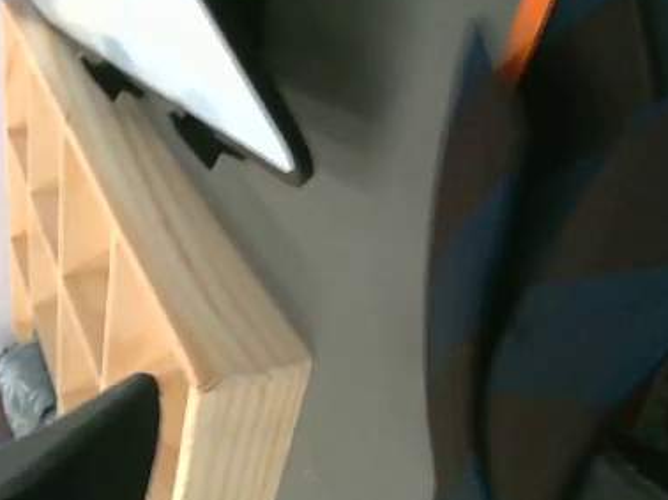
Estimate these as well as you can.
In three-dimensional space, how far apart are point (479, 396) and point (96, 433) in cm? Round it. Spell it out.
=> Seven centimetres
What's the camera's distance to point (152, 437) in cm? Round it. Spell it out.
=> Twelve centimetres
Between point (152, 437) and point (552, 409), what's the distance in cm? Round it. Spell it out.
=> Seven centimetres
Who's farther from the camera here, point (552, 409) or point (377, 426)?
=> Point (377, 426)
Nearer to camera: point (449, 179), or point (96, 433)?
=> Point (96, 433)
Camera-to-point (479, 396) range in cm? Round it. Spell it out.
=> Fourteen centimetres
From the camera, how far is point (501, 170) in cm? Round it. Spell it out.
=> Twelve centimetres
